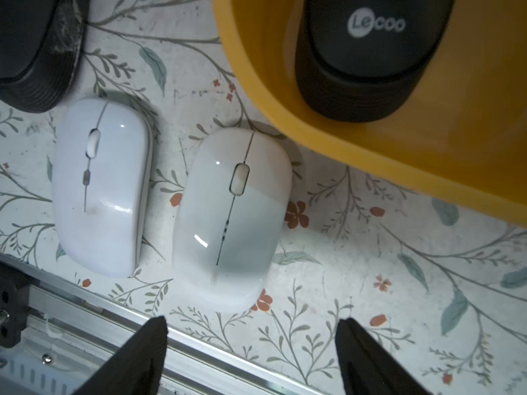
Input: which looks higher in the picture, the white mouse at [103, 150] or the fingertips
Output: the white mouse at [103, 150]
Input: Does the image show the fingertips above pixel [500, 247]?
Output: no
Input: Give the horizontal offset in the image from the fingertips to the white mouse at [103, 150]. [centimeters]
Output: left by 8.7
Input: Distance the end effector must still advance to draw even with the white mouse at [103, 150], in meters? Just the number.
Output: 0.066
